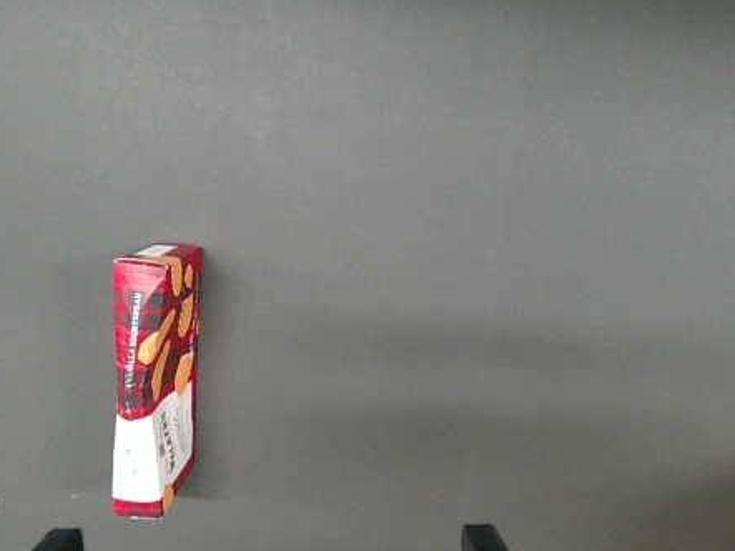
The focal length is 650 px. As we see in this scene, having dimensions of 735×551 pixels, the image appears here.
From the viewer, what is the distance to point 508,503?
23.24 inches

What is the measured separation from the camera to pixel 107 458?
22.07 inches

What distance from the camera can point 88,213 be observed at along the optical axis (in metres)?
0.52

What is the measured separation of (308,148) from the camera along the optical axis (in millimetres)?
520

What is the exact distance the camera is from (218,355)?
21.49 inches

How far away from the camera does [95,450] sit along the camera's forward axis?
554 mm

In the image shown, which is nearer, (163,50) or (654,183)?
(163,50)

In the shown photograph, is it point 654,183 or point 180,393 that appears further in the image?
point 654,183

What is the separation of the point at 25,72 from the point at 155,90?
10.2 centimetres

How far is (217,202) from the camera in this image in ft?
1.71

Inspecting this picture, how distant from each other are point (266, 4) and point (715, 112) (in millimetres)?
359

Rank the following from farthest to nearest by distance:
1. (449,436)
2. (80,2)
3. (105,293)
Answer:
(449,436) > (105,293) > (80,2)

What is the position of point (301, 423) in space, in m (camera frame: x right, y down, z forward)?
(-0.059, 0.132, 0.562)

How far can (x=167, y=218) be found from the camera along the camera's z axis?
0.52 meters

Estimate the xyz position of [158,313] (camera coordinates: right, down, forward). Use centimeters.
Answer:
(-14.7, 2.7, 44.2)

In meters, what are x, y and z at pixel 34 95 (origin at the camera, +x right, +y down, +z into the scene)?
(-0.263, -0.141, 0.498)

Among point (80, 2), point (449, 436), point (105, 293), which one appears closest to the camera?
point (80, 2)

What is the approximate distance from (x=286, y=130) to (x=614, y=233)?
0.28 metres

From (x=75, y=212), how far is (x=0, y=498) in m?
0.28

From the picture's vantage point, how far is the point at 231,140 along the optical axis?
1.690ft

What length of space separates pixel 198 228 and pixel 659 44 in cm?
38.5

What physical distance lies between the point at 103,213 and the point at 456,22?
315mm
